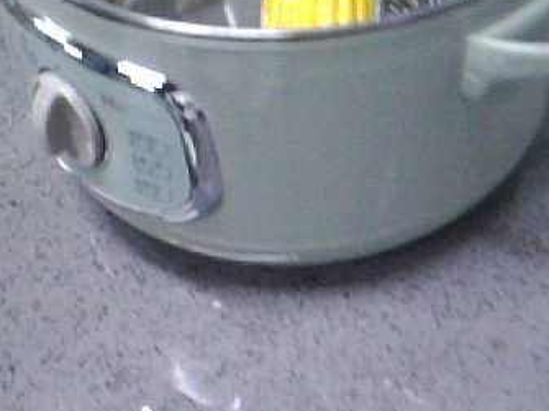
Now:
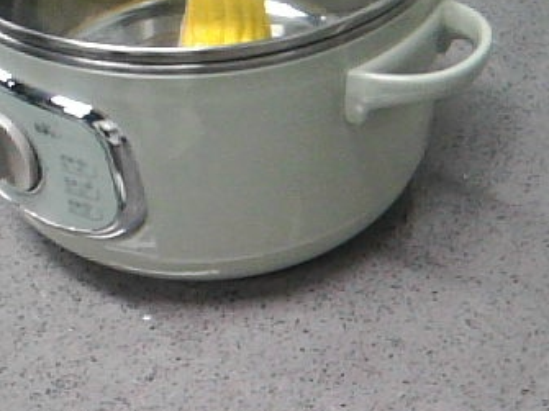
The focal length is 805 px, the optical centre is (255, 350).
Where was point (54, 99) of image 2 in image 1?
[122, 65]
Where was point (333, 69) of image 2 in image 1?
[451, 36]
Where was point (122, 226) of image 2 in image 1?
[194, 208]
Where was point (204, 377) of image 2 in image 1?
[278, 375]
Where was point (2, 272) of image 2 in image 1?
[62, 246]
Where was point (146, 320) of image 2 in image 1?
[216, 306]
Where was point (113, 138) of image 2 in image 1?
[188, 112]
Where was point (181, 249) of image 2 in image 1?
[258, 234]
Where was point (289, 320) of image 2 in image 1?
[375, 313]
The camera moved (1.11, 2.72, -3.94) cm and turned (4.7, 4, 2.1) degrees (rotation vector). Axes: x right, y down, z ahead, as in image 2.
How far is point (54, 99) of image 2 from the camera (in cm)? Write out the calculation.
Match in image 1: (122, 65)
Lens distortion: small
Without the rotation = (122, 65) rotated by (-4.7, -4, -2.1) degrees = (58, 140)
Parallax in y = 140 − 99 = 41 px
Pixels from centre = 140 − 350 = -210 px
Depth = (focal length × move down − pixels from centre × move ahead) ÷ parallax = (805 × 2.72 − (-210) × (-3.94)) ÷ 41 = (2189.6 − 827.4) ÷ 41 = 1362.2 ÷ 41 = 33.2 cm
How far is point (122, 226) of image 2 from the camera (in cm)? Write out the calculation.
Match in image 1: (194, 208)
Lens distortion: small
Without the rotation = (194, 208) rotated by (-4.7, -4, -2.1) degrees = (134, 278)
Parallax in y = 278 − 226 = 52 px
Pixels from centre = 278 − 350 = -72 px
Depth = (focal length × move down − pixels from centre × move ahead) ÷ parallax = (805 × 2.72 − (-72) × (-3.94)) ÷ 52 = (2189.6 − 283.68) ÷ 52 = 1905.92 ÷ 52 = 36.7 cm
